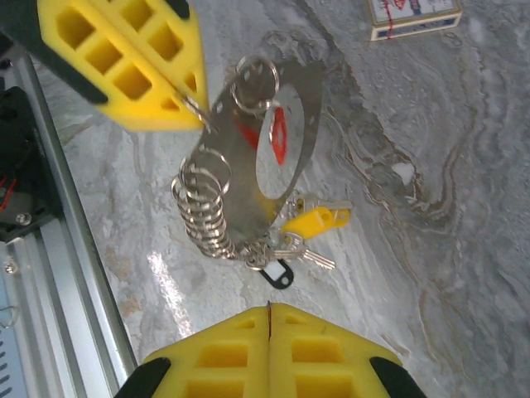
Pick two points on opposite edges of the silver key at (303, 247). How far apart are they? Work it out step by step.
Actual span ≈ 4.9 cm
Endpoints: (285, 237), (335, 265)
Apparent span = √((335 − 285)² + (265 − 237)²) = 57 px
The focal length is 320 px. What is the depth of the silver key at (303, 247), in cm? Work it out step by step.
Depth = focal length × actual span / apparent span = 320 × 4.9 / 57 = 27.5 cm
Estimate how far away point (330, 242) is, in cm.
28.5
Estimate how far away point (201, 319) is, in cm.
28.1
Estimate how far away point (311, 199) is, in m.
0.301
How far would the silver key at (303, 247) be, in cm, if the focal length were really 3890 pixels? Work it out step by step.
Depth = focal length × actual span / apparent span = 3890 × 4.9 / 57 = 334.4 cm
